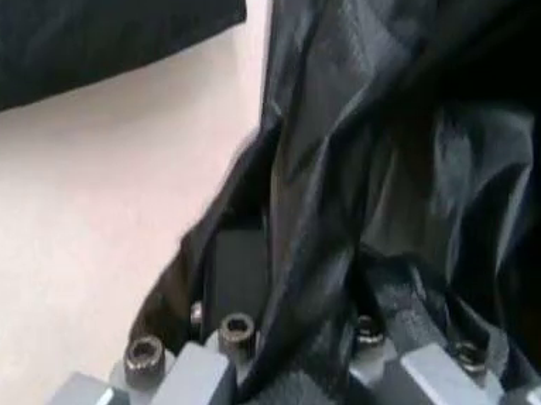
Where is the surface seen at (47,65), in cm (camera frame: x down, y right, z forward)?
(-8.2, -17.9, 35.4)

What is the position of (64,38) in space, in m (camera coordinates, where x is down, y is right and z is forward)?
(-0.098, -0.165, 0.355)

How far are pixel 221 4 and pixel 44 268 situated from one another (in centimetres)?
25.7

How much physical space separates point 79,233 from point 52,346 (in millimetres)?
99

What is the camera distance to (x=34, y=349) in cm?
44.9

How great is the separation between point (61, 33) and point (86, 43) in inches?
0.80

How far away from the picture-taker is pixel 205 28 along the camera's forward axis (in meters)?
0.421

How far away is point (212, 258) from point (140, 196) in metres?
0.378

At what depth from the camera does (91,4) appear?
360mm

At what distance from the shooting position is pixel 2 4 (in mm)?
328

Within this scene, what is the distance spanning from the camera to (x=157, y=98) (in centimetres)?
45.4

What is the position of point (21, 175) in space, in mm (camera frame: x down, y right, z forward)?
(-18, -224, 395)

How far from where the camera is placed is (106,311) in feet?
1.604

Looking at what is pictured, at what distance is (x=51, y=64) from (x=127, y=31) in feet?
0.214

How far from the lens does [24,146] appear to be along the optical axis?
390mm

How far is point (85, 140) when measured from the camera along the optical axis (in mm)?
421

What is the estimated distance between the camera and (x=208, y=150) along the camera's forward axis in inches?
19.81
